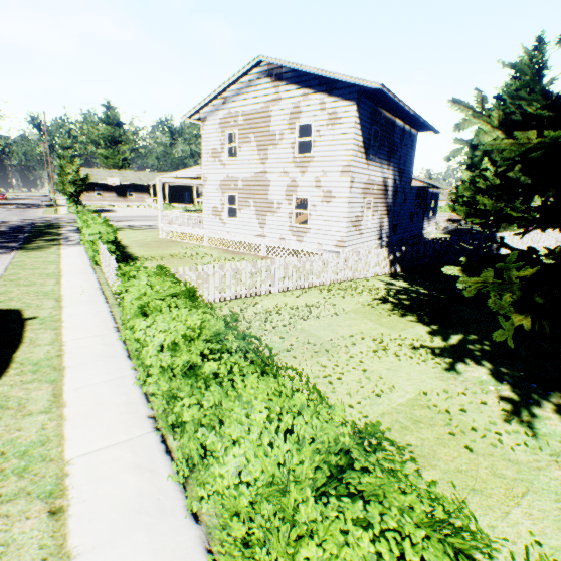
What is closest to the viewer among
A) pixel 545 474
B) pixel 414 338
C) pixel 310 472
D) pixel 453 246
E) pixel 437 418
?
pixel 310 472

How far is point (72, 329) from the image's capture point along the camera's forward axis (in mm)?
8040

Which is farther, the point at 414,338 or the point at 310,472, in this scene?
the point at 414,338

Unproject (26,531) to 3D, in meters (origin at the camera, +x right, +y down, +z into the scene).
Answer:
(-2.59, 2.56, 3.35)

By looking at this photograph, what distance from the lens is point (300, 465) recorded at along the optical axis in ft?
7.50

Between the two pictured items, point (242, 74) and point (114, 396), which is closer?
point (114, 396)

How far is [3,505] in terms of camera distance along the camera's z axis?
361 centimetres

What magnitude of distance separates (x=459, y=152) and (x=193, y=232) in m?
18.1

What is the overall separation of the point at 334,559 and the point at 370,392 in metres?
4.72

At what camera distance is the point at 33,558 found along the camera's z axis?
3114mm

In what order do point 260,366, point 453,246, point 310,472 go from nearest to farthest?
point 310,472, point 260,366, point 453,246

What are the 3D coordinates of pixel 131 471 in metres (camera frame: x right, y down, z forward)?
(-1.87, 2.39, 4.10)

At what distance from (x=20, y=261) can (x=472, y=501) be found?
18.3m

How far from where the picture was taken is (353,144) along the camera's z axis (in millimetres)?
14397

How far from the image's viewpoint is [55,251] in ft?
56.8

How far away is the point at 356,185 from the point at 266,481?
14937 millimetres

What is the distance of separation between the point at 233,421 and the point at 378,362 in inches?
207

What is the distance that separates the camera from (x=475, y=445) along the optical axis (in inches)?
191

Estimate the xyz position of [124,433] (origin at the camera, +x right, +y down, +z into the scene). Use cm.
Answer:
(-226, 221, 471)

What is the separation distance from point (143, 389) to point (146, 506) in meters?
1.92

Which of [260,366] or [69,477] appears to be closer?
[260,366]

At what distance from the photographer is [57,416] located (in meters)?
4.99

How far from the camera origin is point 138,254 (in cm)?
1783
